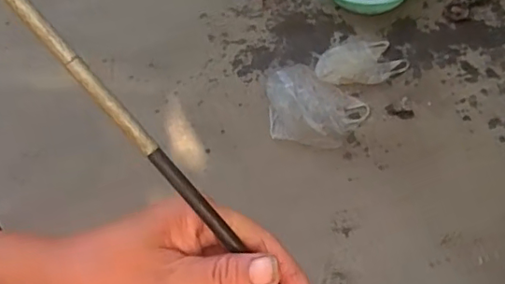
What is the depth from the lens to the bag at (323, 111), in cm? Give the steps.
Edge pixels: (267, 107), (368, 107)
Physical span across the line of sight ≈ 27.2 cm
Apparent span = 368 - 267 = 101 px
Focal length ≈ 570 px
Depth = focal length * physical span / apparent span = 570 * 27.2 / 101 = 153.5 cm
